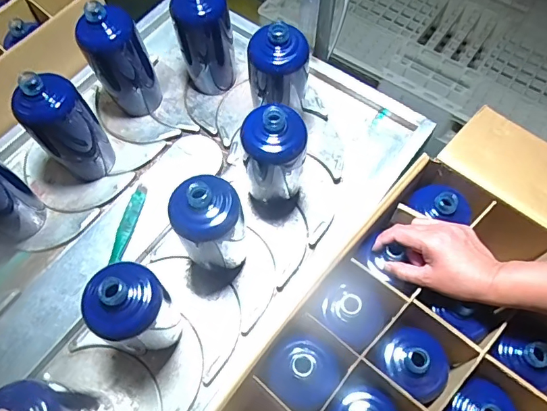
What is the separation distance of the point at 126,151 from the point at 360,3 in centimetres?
124.2

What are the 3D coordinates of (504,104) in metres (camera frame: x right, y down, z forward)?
(0.742, -0.325, 1.447)

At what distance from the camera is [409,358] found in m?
0.498

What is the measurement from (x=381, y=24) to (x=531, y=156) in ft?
3.730

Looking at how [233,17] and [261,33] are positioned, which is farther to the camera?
[233,17]

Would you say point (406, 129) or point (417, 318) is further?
point (406, 129)

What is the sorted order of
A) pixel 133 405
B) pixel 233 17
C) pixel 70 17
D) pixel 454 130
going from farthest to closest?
pixel 454 130 → pixel 233 17 → pixel 70 17 → pixel 133 405

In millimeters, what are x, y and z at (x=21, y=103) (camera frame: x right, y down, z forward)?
(-313, -126, 559)

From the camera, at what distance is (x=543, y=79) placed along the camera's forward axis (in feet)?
4.896

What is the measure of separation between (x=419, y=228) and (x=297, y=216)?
7.85 inches

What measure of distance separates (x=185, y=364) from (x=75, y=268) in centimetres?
20.4

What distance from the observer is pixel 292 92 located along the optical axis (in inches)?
27.25

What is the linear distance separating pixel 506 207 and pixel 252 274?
340 millimetres

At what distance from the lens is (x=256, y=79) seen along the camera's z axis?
0.669m

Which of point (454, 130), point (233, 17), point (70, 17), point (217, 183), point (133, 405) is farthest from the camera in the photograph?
point (454, 130)

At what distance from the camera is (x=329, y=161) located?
697 mm

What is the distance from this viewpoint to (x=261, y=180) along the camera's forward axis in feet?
2.052

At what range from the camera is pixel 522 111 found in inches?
56.29

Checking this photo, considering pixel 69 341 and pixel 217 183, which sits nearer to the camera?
pixel 217 183

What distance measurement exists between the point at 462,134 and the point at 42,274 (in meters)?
0.606

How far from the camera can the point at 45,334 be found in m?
0.589

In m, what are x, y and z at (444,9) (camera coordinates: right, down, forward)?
(0.623, -0.711, 1.635)

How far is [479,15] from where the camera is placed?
163.3 centimetres
